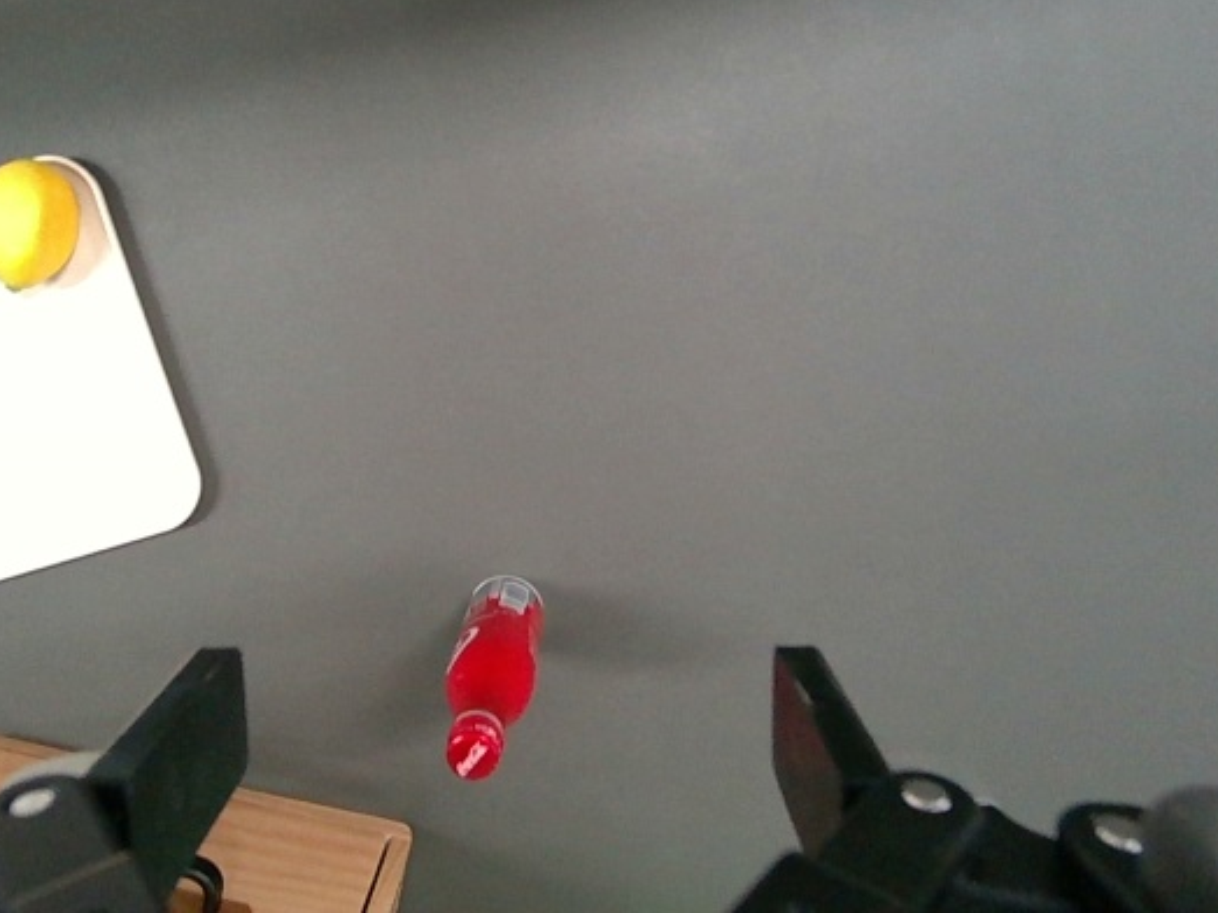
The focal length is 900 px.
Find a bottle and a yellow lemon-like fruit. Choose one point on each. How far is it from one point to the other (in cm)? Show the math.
Bottle: at (490, 669), depth: about 51.3 cm
Yellow lemon-like fruit: at (24, 224), depth: about 55.6 cm
Gap across the image: about 39.4 cm
Depth gap = 55.6 - 51.3 = 4.3 cm
Total distance = sqrt(gap across the image^2 + depth gap^2) = sqrt(39.4^2 + 4.3^2) = 39.6 cm
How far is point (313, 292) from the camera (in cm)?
60.7
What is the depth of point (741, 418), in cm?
61.2
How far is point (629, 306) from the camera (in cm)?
60.5
